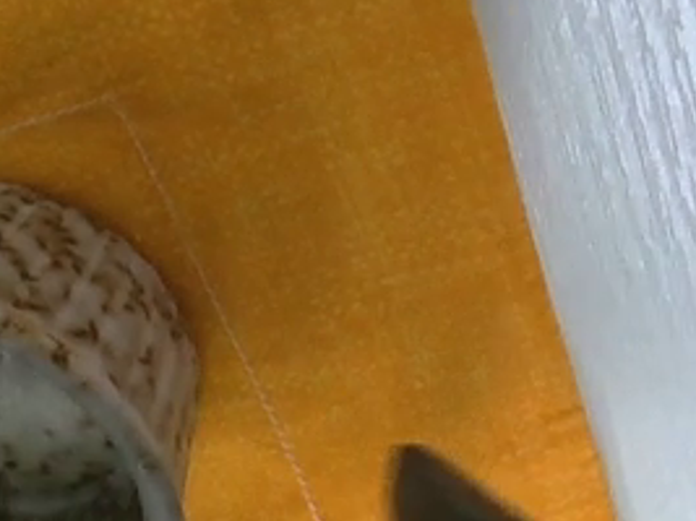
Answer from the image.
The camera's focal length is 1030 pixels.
**Give a pixel on a speckled cup, and its distance along the optical axis in mm.**
x=19, y=274, 121 millimeters

